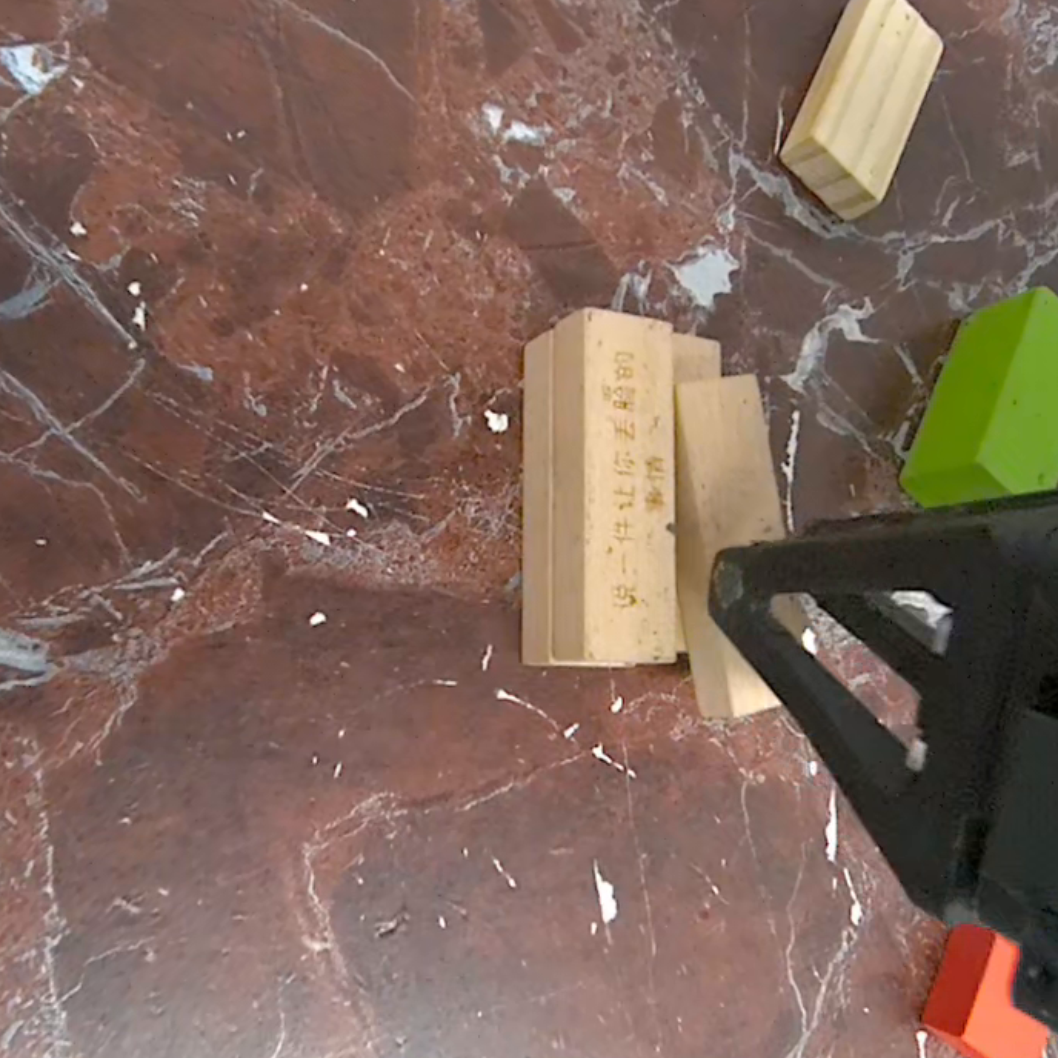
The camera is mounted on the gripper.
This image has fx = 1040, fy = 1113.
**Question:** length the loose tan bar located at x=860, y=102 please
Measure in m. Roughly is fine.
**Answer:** Estimated 0.07 meters.

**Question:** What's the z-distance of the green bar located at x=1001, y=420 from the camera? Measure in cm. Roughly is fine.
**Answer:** Around 29 centimeters.

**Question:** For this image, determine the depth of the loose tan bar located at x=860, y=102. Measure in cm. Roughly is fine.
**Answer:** 30 centimeters from the camera.

